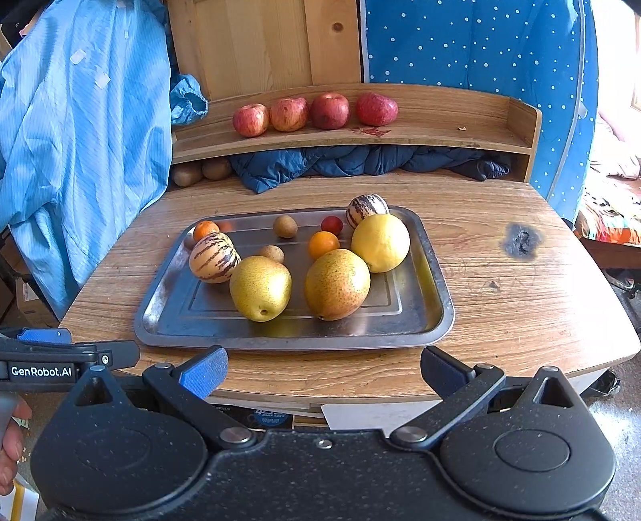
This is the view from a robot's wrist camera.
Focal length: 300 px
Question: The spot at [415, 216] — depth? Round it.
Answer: 13 inches

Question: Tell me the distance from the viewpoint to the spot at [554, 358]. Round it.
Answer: 8 inches

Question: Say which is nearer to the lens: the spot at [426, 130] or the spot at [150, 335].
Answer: the spot at [150, 335]

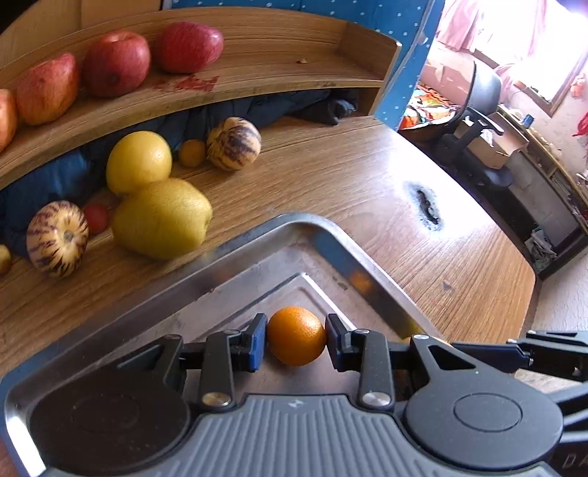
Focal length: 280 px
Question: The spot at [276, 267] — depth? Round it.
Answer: 8 inches

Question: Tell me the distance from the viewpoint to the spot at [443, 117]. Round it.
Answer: 57 inches

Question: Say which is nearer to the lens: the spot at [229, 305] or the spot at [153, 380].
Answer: the spot at [153, 380]

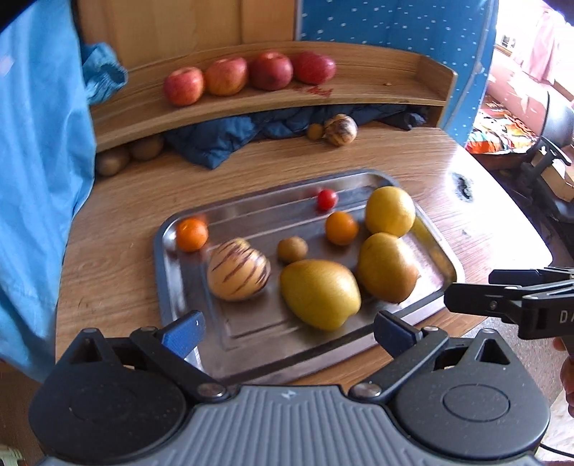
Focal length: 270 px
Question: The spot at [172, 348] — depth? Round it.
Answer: 4 inches

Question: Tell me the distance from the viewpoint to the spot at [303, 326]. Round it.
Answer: 9 inches

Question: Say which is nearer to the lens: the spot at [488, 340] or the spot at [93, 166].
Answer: the spot at [488, 340]

